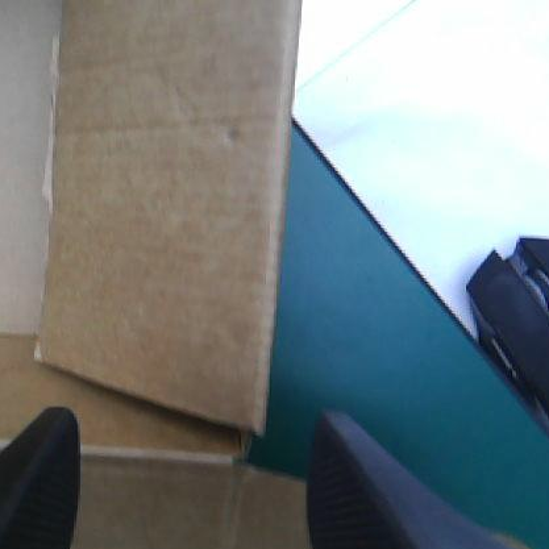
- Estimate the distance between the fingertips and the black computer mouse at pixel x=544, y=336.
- ~25.3 cm
